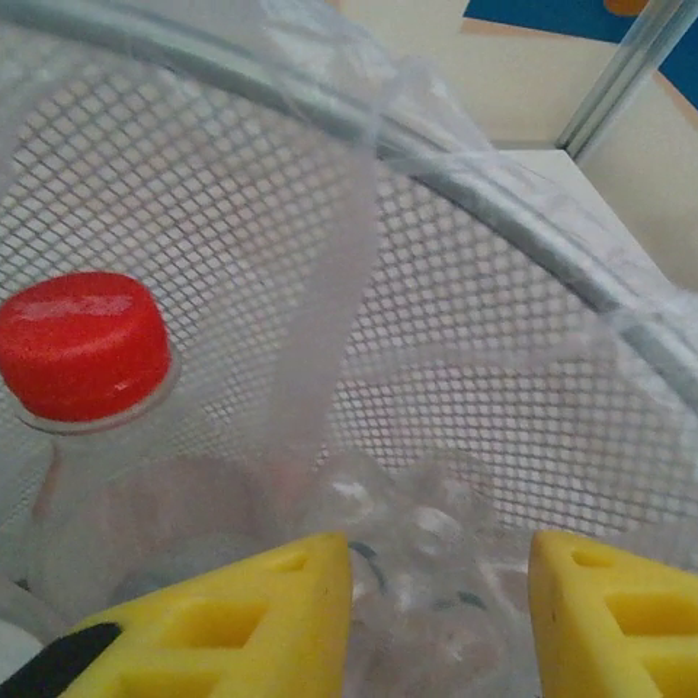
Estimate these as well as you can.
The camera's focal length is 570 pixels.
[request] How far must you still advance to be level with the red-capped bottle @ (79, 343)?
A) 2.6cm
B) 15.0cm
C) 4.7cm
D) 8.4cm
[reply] A)
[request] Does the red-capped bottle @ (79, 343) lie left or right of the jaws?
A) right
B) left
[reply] B)
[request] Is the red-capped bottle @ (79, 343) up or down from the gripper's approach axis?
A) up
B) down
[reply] A)
